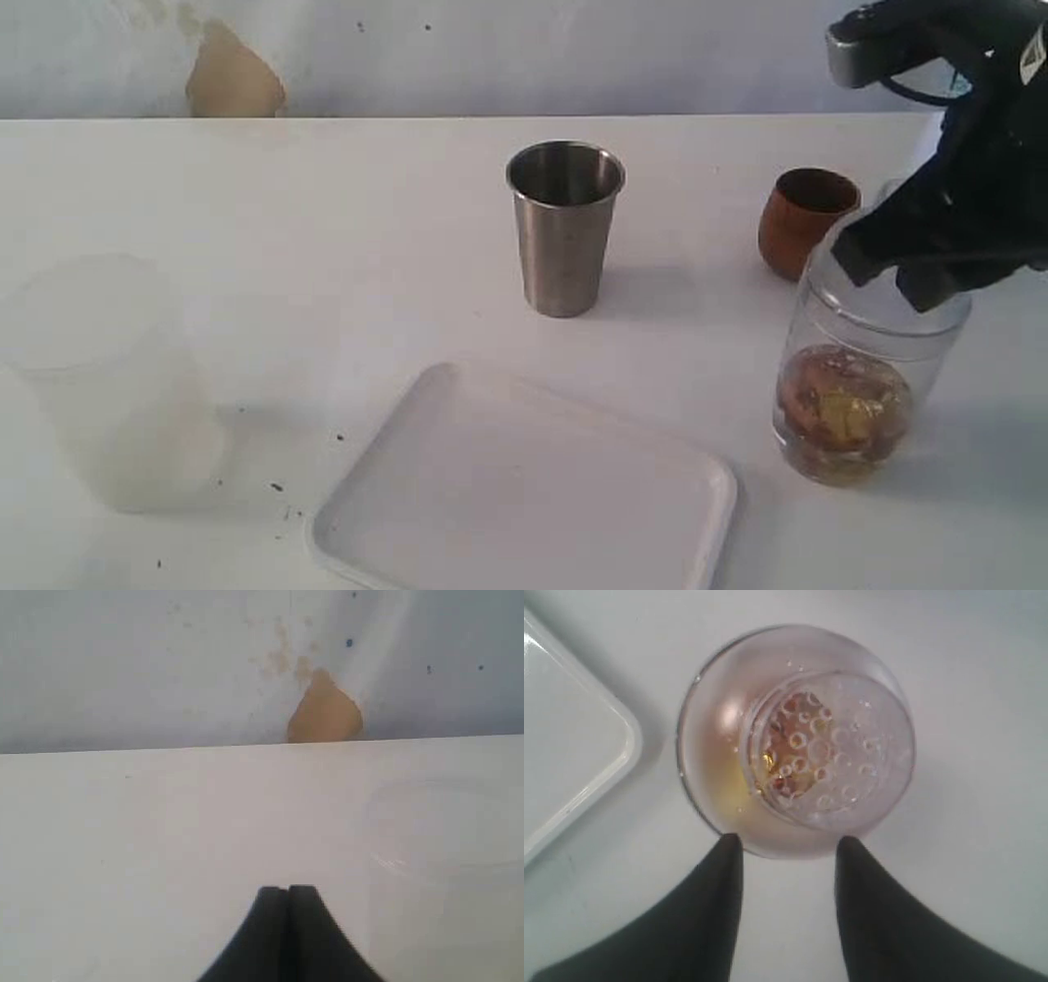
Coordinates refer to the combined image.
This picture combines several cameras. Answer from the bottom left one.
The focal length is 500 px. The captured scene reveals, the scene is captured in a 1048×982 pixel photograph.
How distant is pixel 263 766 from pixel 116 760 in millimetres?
202

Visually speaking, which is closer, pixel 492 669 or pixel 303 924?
pixel 303 924

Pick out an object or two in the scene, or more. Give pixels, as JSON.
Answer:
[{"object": "frosted cup", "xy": [454, 895]}]

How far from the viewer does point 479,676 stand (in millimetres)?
672

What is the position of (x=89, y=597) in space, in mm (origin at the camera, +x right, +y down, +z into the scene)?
(-204, -225, 608)

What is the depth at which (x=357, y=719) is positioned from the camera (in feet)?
2.315

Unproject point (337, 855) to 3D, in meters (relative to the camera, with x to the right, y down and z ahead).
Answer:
(0.068, 0.063, 0.446)

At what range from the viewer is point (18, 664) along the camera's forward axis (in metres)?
0.655

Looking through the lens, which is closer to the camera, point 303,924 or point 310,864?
point 303,924

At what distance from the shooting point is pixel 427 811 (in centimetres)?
27.6

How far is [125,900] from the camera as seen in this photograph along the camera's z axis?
0.416 meters

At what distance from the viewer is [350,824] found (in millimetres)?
492

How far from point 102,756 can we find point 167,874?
0.308 meters

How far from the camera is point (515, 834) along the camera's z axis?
10.27 inches

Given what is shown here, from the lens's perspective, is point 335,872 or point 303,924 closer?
point 303,924

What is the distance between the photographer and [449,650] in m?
0.652

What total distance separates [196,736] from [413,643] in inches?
12.50

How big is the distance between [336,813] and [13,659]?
0.455 metres
